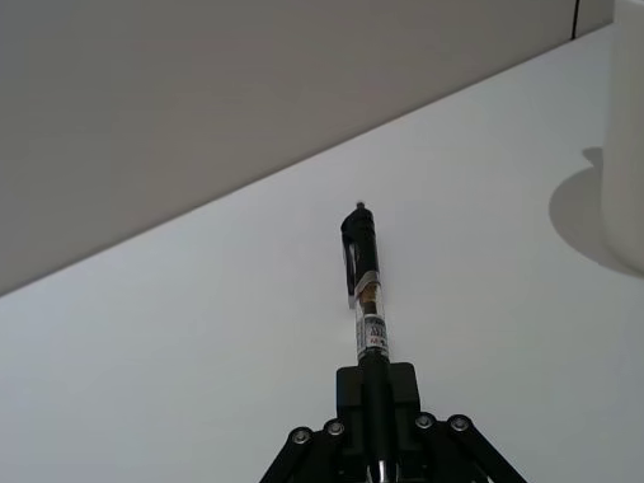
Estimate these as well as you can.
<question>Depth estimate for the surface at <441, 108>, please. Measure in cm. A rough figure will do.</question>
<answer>36 cm</answer>
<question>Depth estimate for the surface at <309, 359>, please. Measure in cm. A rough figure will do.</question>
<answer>22 cm</answer>
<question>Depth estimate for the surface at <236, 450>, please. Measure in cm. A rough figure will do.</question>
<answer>20 cm</answer>
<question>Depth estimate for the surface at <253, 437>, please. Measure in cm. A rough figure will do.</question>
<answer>20 cm</answer>
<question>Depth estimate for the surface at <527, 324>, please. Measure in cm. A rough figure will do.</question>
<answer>22 cm</answer>
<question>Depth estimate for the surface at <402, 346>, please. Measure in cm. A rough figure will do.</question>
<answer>22 cm</answer>
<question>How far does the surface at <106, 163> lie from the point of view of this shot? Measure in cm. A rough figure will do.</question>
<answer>27 cm</answer>
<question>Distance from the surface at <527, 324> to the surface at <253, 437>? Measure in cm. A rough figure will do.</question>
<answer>12 cm</answer>
